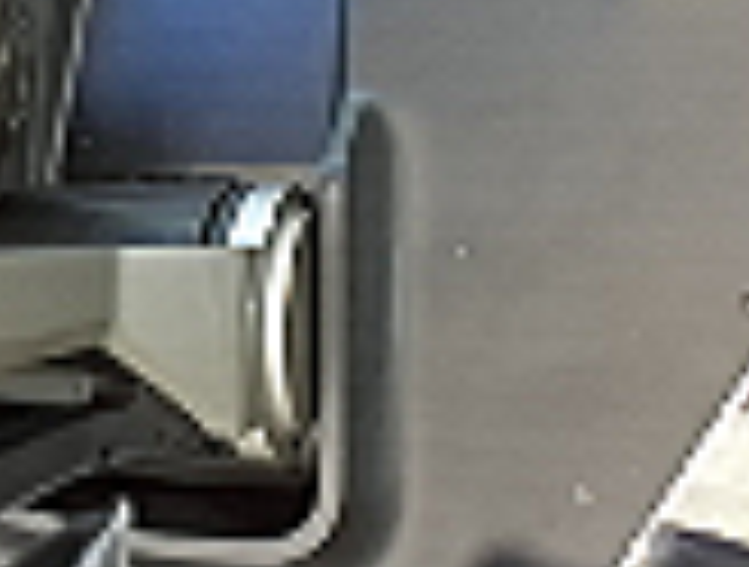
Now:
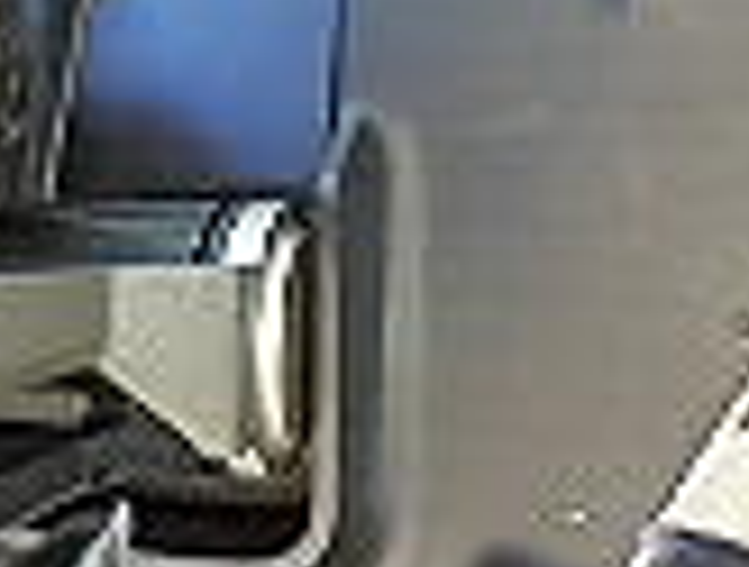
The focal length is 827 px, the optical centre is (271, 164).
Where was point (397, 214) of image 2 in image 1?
[402, 197]
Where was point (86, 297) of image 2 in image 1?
[93, 275]
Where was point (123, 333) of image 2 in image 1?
[130, 313]
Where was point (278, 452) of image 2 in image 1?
[286, 433]
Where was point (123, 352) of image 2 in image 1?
[130, 331]
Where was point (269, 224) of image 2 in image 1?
[275, 206]
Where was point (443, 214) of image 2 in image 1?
[448, 197]
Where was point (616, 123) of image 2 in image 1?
[623, 103]
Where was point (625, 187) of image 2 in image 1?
[633, 167]
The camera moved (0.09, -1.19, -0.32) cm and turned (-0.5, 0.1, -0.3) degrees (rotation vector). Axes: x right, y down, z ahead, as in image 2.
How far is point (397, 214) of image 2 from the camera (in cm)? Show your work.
Match in image 1: (402, 197)
Lens distortion: small
Corrected for the turn = (402, 197) rotated by (0.5, -0.1, 0.3) degrees = (400, 190)
Shift in y = 190 - 214 = -24 px
Pixels from centre = 190 - 164 = 26 px
Depth = (focal length * move down - pixels from centre * move ahead) / shift = (827 * (-1.19) - 26 * (-0.32)) / (-24) = (-984.13 - (-8.32)) / (-24) = -975.81 / (-24) = 40.7 cm
